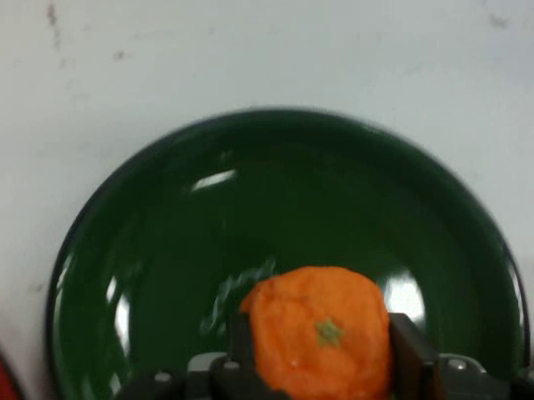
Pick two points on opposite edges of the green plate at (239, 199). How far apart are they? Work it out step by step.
Actual span ≈ 21.6 cm
Edge pixels: (51, 285), (497, 229)
Apparent span = √((497 - 51)² + (285 - 229)²) = 450 px
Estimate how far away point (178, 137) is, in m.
0.317
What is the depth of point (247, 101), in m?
0.363
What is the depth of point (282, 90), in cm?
36.4
